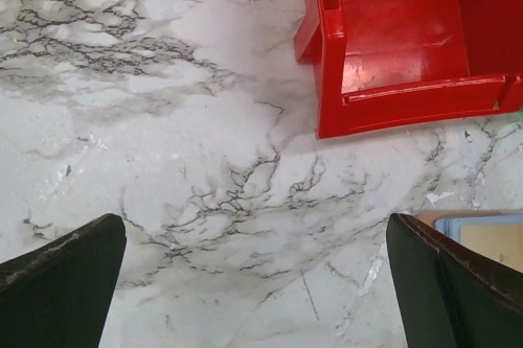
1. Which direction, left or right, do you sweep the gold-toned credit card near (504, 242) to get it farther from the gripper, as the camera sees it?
right
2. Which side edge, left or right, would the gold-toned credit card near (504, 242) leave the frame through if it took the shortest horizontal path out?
right
